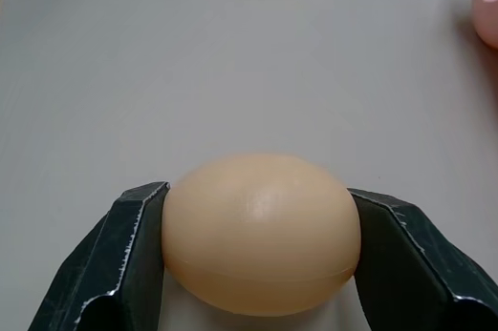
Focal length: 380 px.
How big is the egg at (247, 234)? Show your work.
Actual size ≈ 4.5 cm
Endpoints: (162, 234), (359, 234)
Apparent size = 359 − 162 = 197 px
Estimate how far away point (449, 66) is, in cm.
14.0
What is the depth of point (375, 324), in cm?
8.3
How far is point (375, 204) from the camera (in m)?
0.083
